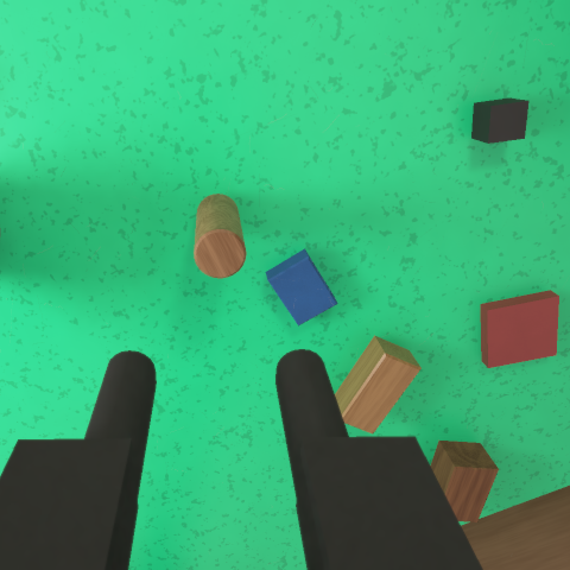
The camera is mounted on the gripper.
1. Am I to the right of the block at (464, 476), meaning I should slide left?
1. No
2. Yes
1
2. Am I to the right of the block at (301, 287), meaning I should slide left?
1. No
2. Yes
1
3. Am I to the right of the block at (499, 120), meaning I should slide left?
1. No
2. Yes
1
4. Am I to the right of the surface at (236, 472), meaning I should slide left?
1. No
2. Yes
1
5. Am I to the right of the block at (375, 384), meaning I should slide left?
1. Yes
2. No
2
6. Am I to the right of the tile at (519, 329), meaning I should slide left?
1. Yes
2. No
2
